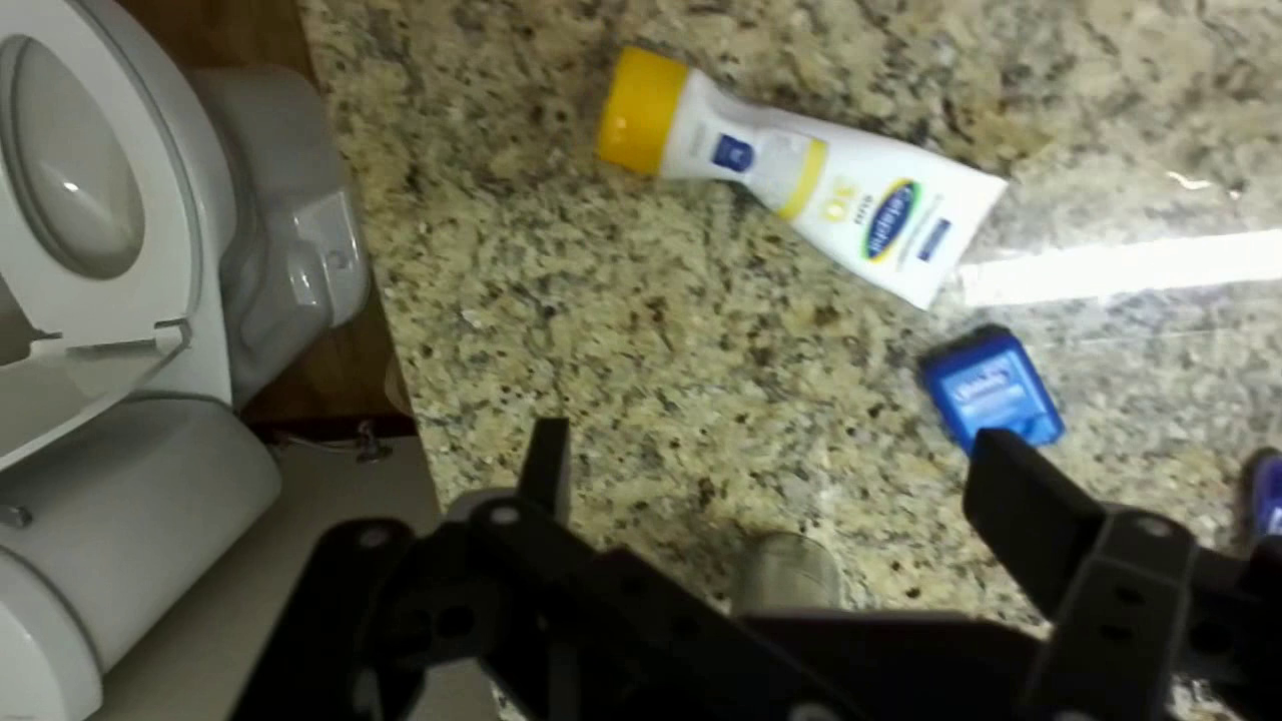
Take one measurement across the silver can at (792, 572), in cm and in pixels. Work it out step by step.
Actual size ≈ 5.0 cm
Edge pixels: (737, 574), (838, 571)
Size in pixels = sqrt((838 - 737)^2 + (574 - 571)^2) = 101 px
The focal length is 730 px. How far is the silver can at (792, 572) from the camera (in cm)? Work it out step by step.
Depth = focal length * actual size / size in pixels = 730 * 5.0 / 101 = 36.1 cm
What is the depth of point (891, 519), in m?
0.362
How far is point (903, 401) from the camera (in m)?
0.342
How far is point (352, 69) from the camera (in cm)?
35.5
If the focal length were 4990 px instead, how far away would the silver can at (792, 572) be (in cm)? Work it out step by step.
Depth = focal length * actual size / size in pixels = 4990 * 5.0 / 101 = 247.0 cm
